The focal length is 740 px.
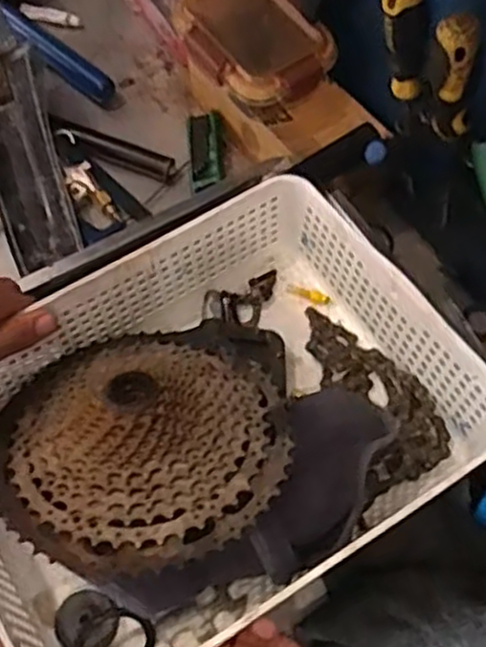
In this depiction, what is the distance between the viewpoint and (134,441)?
0.438 m

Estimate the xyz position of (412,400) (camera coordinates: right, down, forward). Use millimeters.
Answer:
(120, 55, 531)

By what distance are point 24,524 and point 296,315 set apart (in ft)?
0.841

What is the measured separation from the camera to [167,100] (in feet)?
2.514

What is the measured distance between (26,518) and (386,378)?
0.270 m

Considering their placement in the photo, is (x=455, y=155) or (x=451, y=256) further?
(x=451, y=256)

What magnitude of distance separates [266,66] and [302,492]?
1.210 feet

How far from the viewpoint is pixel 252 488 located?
443 millimetres

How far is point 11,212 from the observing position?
2.188ft

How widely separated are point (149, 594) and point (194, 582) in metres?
0.028

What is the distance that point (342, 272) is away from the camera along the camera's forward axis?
1.830 feet

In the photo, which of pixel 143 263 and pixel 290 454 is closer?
pixel 290 454

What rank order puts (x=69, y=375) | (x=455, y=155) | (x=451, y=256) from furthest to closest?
(x=451, y=256) → (x=455, y=155) → (x=69, y=375)

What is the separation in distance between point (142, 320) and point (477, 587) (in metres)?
0.310

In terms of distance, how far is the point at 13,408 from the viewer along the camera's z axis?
504 millimetres

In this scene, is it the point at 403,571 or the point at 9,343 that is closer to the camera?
the point at 9,343

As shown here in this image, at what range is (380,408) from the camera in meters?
0.530

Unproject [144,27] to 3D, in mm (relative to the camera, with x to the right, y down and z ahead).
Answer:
(-108, -327, 808)

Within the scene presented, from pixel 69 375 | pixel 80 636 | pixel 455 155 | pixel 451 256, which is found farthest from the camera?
pixel 451 256

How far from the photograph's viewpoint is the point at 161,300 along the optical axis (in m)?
0.564

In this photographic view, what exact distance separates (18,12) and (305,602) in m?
0.660

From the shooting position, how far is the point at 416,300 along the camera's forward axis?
0.502 meters

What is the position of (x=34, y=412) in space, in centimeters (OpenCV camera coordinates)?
(-13.9, 6.0, 48.7)
